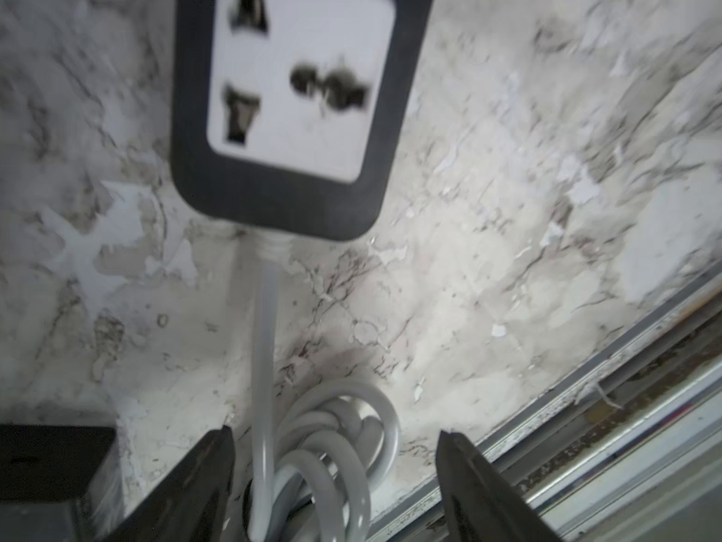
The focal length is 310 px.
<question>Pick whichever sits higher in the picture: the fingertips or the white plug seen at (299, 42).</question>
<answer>the white plug seen at (299, 42)</answer>
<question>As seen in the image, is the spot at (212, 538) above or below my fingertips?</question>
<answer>below</answer>
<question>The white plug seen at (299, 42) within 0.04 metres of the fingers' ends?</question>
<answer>no</answer>
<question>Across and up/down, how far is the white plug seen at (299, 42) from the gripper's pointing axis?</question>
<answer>left by 0.007 metres, up by 0.098 metres</answer>
